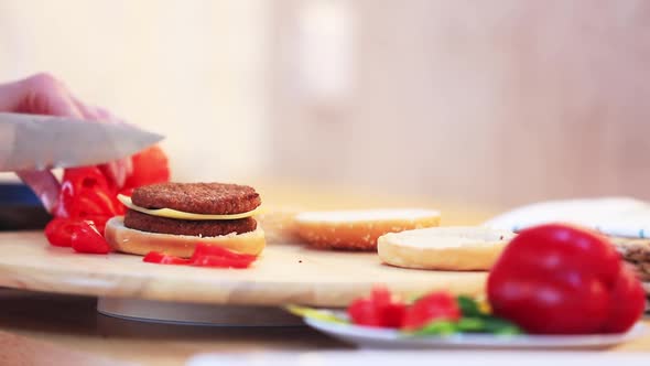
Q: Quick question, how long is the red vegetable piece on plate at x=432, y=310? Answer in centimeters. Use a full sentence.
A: Lengthwise, the red vegetable piece on plate at x=432, y=310 comes in at around 2.8 cm.
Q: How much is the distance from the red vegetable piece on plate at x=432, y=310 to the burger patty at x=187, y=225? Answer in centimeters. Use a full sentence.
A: The burger patty at x=187, y=225 lies at a distance from the red vegetable piece on plate at x=432, y=310 of about 27.7 cm.
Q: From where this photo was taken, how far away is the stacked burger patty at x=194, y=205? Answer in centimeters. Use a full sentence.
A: The stacked burger patty at x=194, y=205 is at a depth of 91.6 cm.
